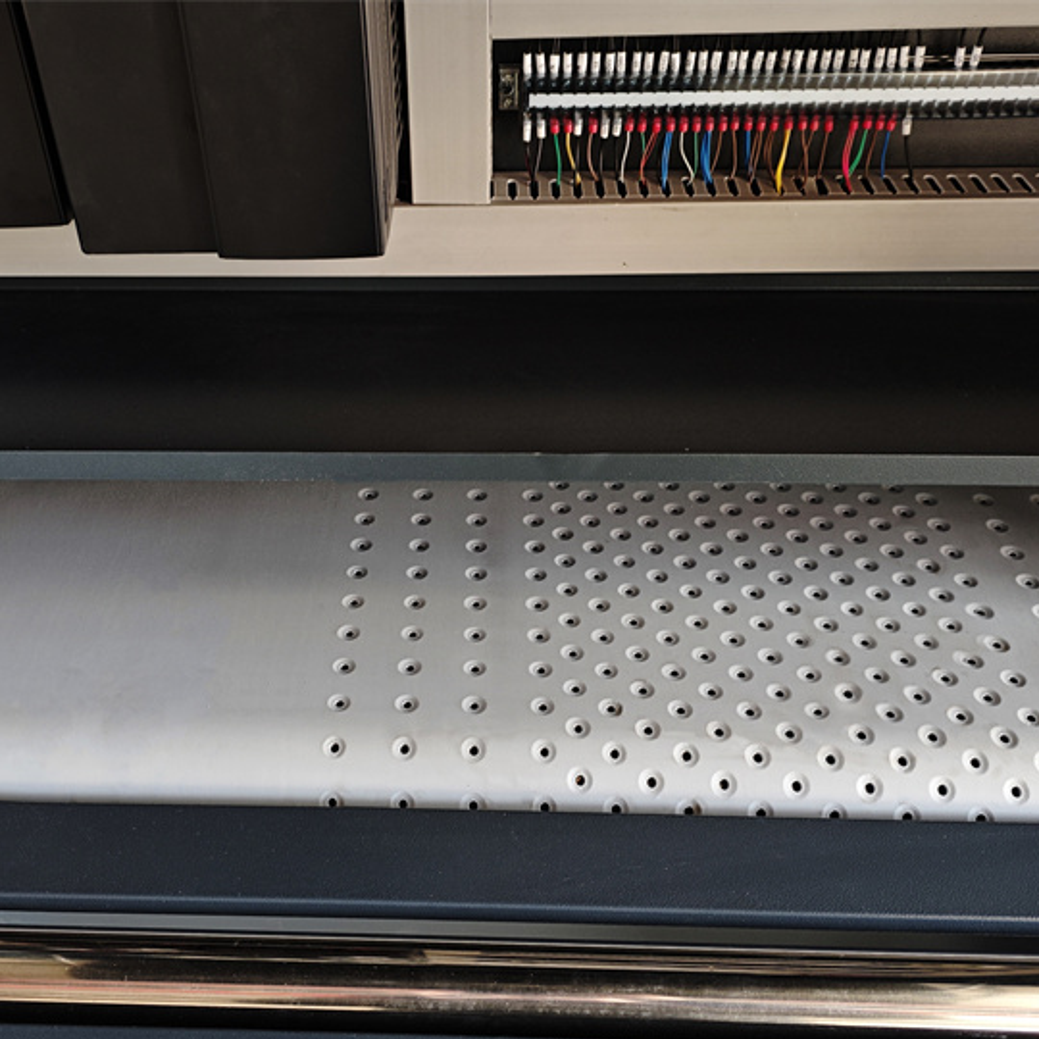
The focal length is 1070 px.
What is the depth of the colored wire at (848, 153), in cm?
59.4
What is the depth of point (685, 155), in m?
0.602
